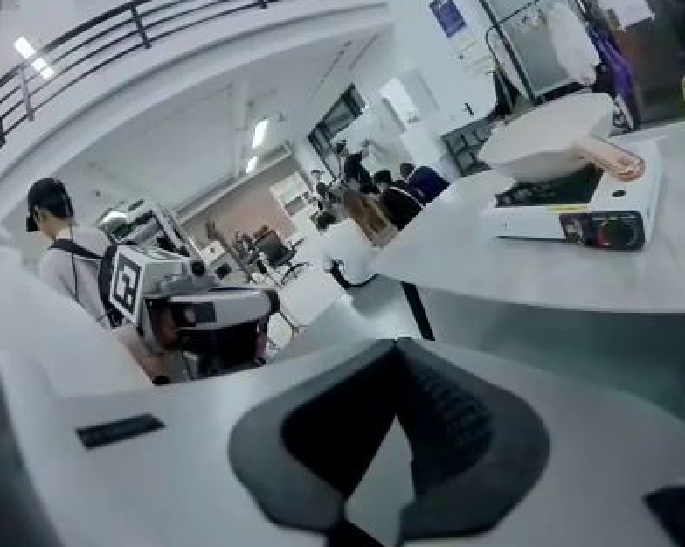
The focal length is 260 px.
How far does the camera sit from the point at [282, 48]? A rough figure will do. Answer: 211 cm.
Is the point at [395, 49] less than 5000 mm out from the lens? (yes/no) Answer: Yes.
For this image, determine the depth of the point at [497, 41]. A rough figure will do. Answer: 175 cm.
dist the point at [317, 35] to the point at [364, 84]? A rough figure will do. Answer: 167 cm.
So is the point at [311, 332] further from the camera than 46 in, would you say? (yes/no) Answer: Yes.
